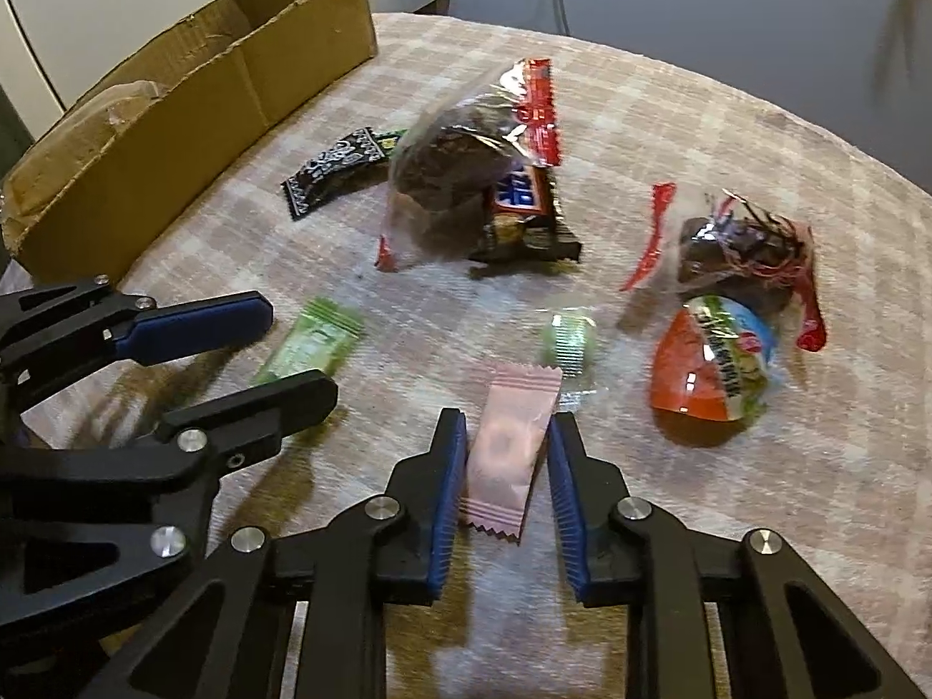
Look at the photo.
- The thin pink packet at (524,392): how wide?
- 18 millimetres
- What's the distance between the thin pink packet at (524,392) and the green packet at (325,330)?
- 70 millimetres
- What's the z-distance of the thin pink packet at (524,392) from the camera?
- 126 millimetres
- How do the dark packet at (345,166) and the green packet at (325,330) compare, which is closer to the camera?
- the green packet
